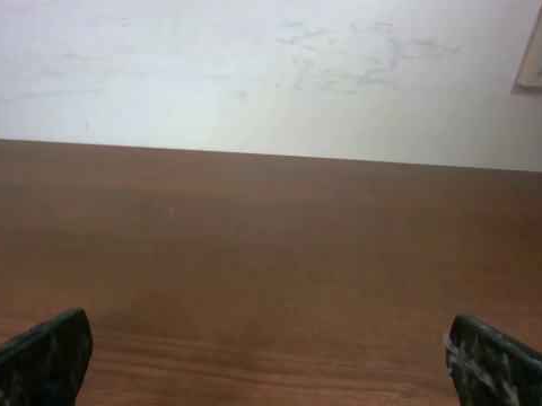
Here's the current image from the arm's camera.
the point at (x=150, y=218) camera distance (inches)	17.6
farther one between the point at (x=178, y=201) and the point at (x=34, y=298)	point at (x=178, y=201)
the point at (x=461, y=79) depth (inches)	21.8
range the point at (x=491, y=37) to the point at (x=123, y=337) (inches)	23.8
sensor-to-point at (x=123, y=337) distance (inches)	11.6
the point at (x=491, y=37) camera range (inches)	20.6
